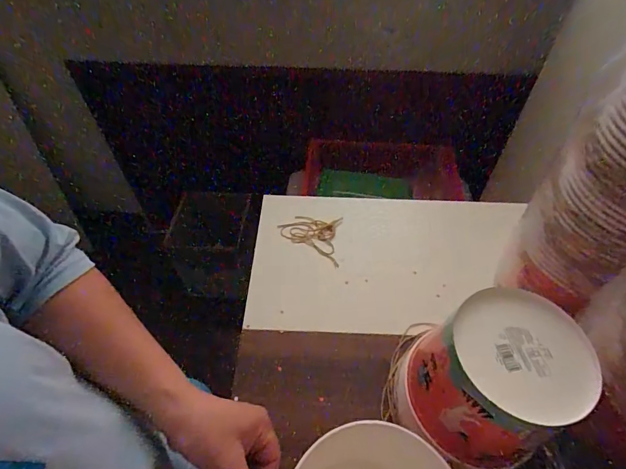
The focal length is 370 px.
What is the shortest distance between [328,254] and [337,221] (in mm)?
77

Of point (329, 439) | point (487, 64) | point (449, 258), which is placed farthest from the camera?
point (487, 64)

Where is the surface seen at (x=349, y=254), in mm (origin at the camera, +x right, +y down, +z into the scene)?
(63, 35, 650)

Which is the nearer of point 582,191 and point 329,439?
point 582,191

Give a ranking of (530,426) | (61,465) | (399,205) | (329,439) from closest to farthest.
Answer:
(61,465), (530,426), (329,439), (399,205)

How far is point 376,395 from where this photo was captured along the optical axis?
0.498 meters

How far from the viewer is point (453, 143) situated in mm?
1198

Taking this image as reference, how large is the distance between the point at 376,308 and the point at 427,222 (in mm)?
216

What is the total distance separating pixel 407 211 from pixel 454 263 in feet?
0.450

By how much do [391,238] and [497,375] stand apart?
362 millimetres

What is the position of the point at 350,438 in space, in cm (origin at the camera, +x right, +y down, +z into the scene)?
(4.5, 24.7, 44.7)

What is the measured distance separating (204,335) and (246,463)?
0.214m

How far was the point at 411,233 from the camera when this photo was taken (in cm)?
68.9

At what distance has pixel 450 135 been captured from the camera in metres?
1.180

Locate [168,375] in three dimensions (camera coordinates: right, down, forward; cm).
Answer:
(-12.8, 12.5, 32.8)

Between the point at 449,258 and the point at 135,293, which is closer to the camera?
the point at 135,293

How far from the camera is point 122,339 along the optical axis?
0.331 metres

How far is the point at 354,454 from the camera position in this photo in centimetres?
44.1

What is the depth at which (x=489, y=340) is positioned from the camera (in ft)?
1.182

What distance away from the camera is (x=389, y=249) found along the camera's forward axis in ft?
2.174

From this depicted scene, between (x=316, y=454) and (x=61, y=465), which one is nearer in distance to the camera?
(x=61, y=465)

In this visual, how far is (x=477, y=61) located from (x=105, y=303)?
109.5 cm

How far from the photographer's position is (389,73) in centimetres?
101.1
